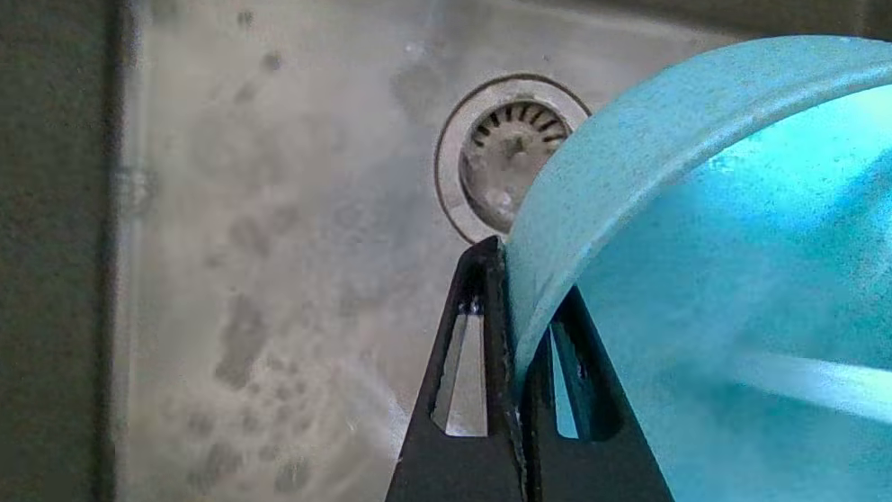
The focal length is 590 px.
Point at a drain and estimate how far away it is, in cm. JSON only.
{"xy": [512, 122], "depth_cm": 37.4}
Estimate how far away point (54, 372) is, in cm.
27.2
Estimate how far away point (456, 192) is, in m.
0.37
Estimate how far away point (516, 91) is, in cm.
37.2
